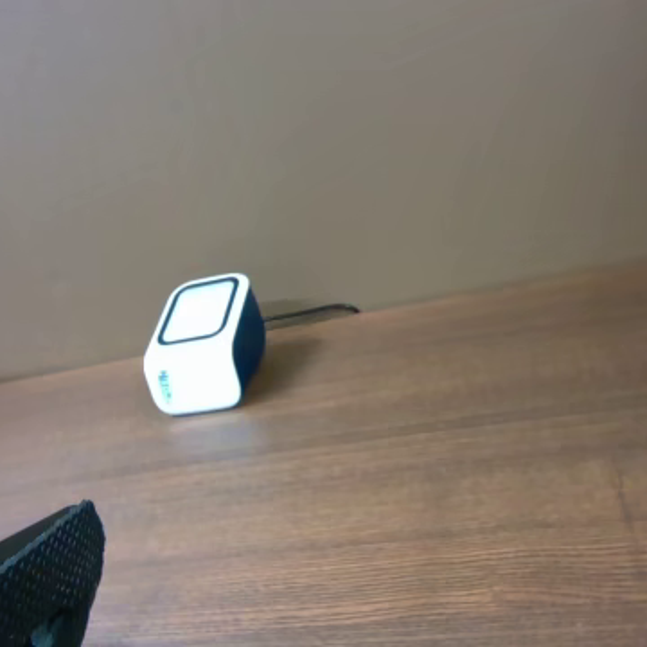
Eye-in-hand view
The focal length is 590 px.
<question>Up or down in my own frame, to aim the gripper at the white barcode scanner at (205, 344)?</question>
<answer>The gripper should go down.</answer>
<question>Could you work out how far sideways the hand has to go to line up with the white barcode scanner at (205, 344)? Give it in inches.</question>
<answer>Something like 6.2 inches left.</answer>
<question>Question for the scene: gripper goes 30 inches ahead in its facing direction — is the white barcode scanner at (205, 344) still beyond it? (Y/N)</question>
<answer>N</answer>
